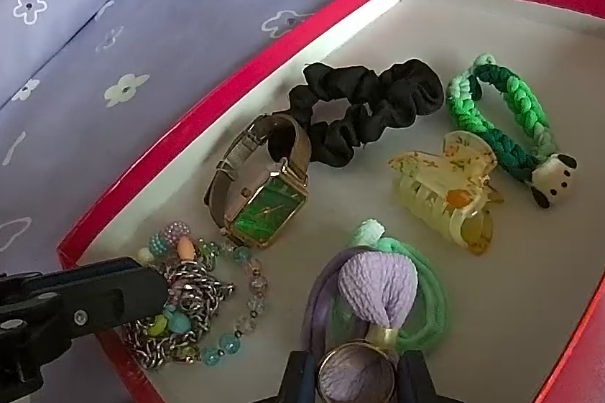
Q: Please tell me the depth of the black scrunchie as seen from the camera.
A: About 18.6 centimetres.
Q: Please tell me the depth of the watch as seen from the camera.
A: About 17.3 centimetres.
Q: Please tell me the depth of the red-rimmed box as seen from the camera.
A: About 19.1 centimetres.
Q: The watch less wide than 10 centimetres? True or false?
A: True.
Q: Between the black scrunchie located at (391, 100) and the watch located at (251, 210), how far is it?
A: About 7.7 centimetres.
